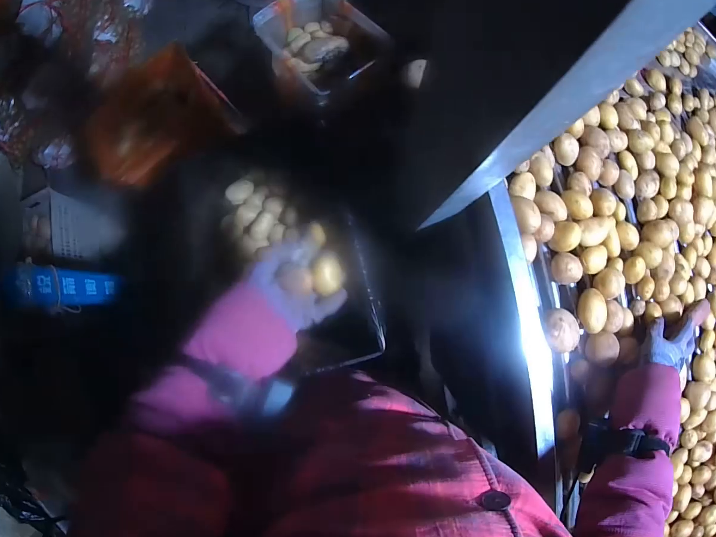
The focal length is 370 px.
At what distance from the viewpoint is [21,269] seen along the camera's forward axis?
39.5 cm

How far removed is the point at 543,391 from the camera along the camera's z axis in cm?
37.0

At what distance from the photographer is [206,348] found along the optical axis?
328 mm

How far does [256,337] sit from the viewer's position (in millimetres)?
362

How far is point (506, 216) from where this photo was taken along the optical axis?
38.9 centimetres

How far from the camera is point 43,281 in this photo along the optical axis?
1.442 ft

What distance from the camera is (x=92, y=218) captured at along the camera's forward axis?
3.694ft

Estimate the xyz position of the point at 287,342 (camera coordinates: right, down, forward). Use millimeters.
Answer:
(-76, 80, 386)

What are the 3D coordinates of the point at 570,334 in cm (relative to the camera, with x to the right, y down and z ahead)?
(25.6, 8.1, 38.7)

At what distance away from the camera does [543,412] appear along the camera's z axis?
37.0cm

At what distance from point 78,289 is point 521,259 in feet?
2.358

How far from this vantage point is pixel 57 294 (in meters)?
0.473

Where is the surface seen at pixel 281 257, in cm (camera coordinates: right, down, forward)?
(-8.8, -1.2, 41.7)

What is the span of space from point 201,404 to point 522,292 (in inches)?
13.78
